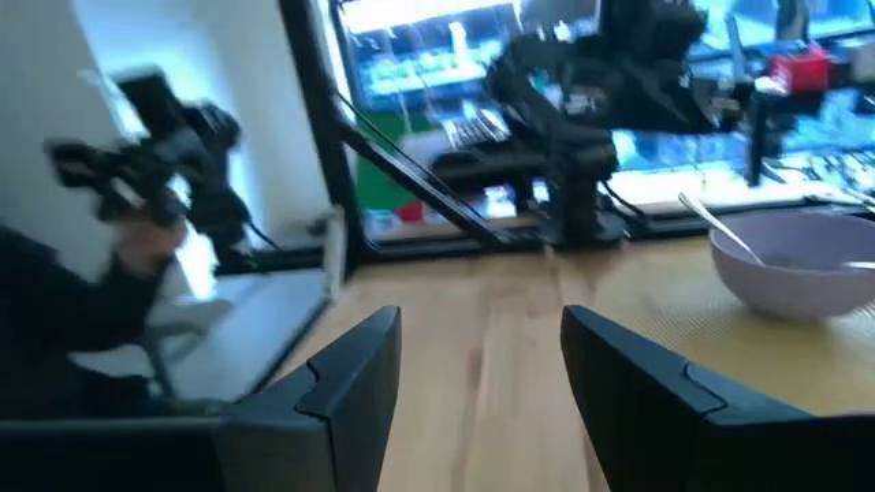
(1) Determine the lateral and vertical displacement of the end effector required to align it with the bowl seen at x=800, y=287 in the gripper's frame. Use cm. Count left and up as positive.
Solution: (-29.3, -10.9)
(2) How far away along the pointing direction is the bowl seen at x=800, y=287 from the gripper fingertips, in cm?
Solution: 24.7
